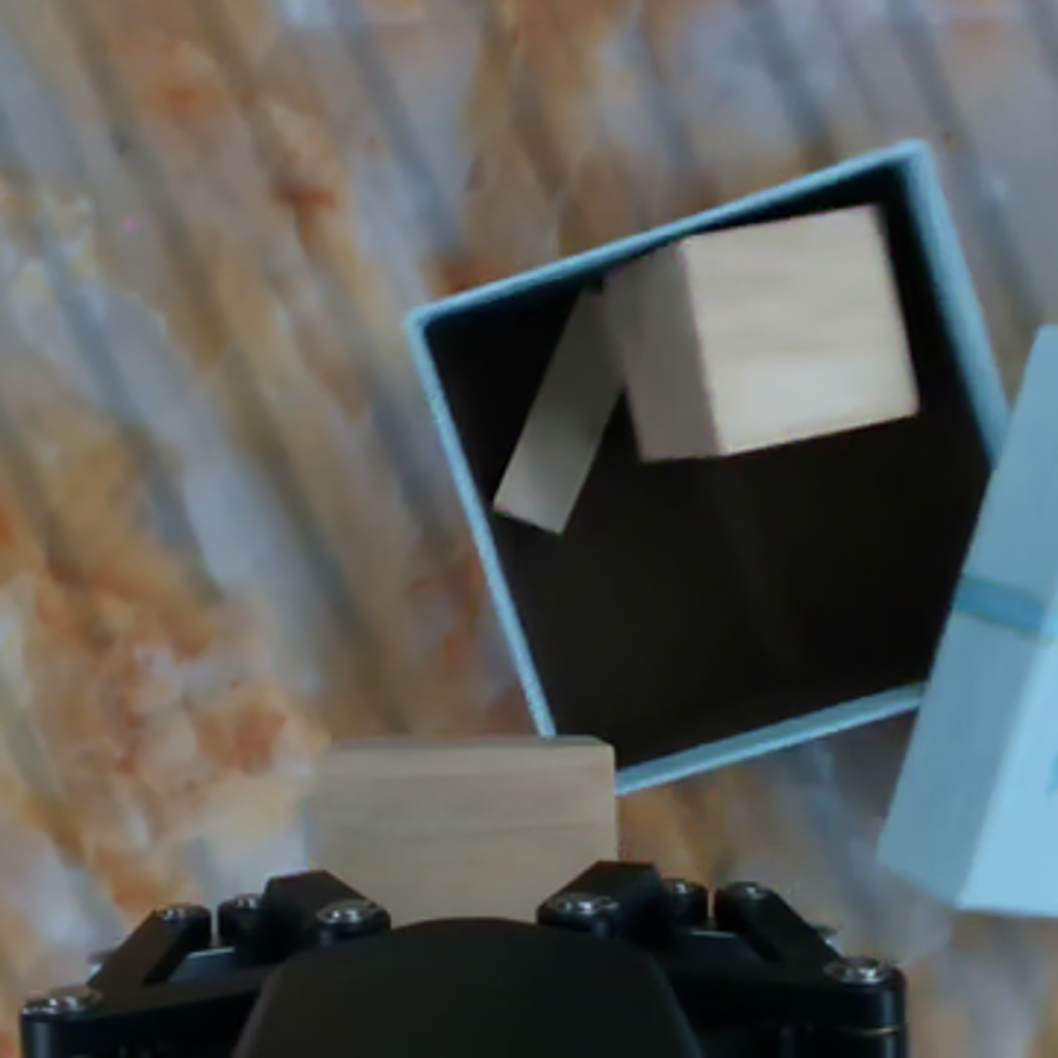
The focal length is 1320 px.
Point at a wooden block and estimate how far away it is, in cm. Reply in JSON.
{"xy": [750, 318], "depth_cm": 35.7}
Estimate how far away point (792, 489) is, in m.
0.424
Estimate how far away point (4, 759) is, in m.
0.449
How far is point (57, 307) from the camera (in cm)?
43.4
